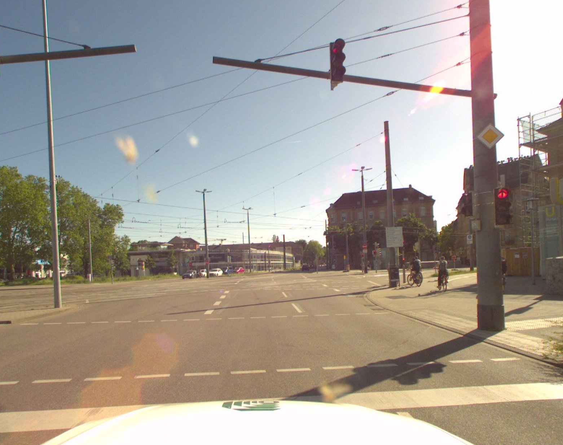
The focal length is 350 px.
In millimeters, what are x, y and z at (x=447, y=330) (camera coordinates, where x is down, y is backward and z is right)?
(2541, -8478, 3896)

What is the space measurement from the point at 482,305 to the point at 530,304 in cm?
437

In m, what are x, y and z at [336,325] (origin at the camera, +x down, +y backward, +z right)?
(2.68, -9.12, 1.40)

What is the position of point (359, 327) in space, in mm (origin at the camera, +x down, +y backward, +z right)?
(2644, -8902, 1947)

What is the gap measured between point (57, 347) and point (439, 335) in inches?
318

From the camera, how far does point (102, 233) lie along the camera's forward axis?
2583 inches

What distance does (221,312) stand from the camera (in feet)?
39.4

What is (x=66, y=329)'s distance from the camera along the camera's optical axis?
862cm

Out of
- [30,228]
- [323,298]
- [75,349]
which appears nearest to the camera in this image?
[75,349]

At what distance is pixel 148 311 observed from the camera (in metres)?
12.6

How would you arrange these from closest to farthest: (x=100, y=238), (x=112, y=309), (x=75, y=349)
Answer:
1. (x=75, y=349)
2. (x=112, y=309)
3. (x=100, y=238)

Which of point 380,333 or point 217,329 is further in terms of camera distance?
point 217,329

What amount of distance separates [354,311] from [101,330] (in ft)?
26.7

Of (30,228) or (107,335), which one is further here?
(30,228)

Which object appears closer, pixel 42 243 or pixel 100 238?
pixel 42 243

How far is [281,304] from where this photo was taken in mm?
14392

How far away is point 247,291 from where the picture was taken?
21.3 m

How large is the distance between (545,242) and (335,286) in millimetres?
11845

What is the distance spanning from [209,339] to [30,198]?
59.5 m

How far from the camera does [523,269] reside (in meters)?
26.6

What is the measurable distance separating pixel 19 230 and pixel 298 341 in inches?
2702

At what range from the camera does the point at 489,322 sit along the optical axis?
27.0 feet

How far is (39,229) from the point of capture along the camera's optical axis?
53.6 m
